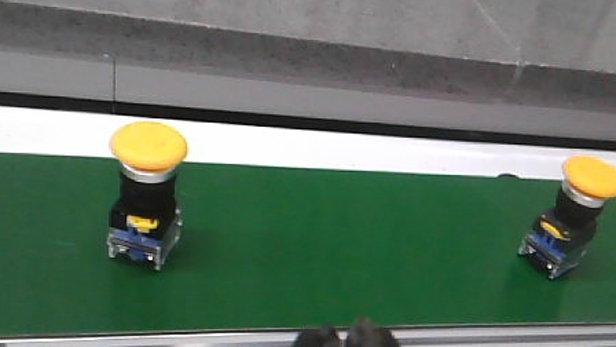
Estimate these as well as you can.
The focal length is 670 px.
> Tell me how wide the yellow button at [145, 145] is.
3.6 cm
